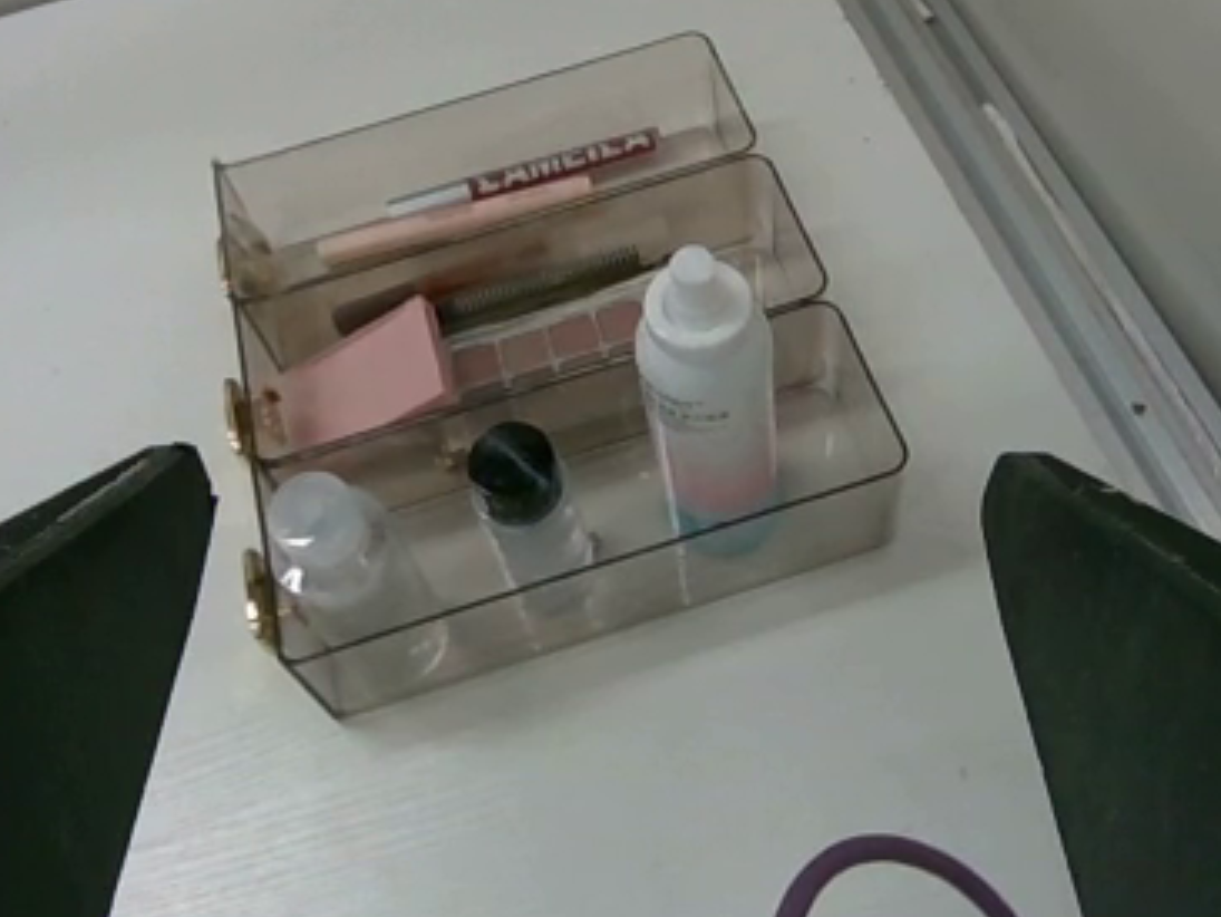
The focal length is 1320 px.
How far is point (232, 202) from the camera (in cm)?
57.2
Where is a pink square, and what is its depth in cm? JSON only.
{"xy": [369, 373], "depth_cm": 53.5}
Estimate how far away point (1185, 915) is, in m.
0.099
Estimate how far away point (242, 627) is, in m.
0.514
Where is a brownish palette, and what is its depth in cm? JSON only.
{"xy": [550, 353], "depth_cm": 54.3}
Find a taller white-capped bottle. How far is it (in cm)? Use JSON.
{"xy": [707, 393], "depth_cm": 40.9}
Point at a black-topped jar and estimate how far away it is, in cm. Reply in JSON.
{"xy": [516, 473], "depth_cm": 43.1}
